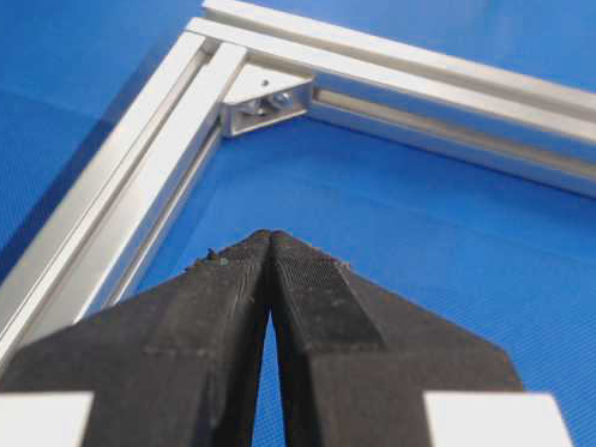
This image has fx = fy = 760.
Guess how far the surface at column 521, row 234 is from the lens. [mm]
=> 304 millimeters or so.
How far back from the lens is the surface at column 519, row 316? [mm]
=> About 278 millimeters from the camera.
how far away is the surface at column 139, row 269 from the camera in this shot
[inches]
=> I'd estimate 10.6 inches.
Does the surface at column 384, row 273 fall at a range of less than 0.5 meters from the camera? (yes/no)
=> Yes.
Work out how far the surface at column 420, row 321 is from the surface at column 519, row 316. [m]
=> Around 0.203 meters, point to point.
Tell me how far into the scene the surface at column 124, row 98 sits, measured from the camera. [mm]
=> About 336 millimeters from the camera.
